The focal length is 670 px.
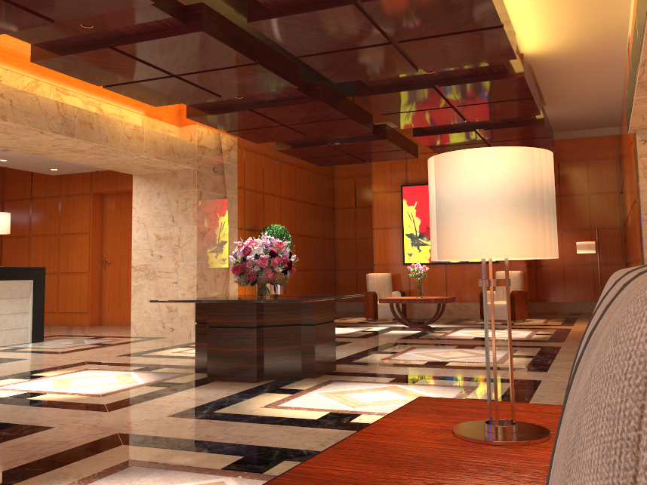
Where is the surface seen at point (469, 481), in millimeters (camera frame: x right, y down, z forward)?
(297, 486, 1390)

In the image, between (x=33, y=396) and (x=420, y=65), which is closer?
(x=33, y=396)

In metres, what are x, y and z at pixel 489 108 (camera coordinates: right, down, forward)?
(2.38, -1.92, 9.47)

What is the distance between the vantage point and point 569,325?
11725mm

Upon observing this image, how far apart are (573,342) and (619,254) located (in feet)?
22.0

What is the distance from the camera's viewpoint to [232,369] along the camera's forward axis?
20.3 ft

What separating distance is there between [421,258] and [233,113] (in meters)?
6.23

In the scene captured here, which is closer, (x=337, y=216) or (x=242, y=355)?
(x=242, y=355)

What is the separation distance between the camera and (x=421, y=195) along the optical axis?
47.0ft

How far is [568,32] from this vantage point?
8891 mm

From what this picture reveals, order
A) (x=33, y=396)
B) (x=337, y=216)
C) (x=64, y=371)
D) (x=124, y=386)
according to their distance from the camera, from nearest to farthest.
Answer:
(x=33, y=396) → (x=124, y=386) → (x=64, y=371) → (x=337, y=216)

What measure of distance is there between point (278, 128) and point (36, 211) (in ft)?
21.3

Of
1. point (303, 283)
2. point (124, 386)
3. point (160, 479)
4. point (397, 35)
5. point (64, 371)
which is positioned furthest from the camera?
point (303, 283)

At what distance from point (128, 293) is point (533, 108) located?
8.55m

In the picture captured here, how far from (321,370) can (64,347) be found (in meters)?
4.82

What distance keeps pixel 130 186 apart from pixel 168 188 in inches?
90.0

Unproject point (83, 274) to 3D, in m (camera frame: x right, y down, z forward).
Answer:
(-4.82, 0.65, 13.56)

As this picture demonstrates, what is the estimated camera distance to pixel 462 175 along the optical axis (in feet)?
5.53

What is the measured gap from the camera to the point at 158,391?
5.77m

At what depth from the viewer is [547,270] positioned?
1541 centimetres

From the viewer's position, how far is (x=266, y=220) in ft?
45.8

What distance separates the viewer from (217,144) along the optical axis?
460 inches
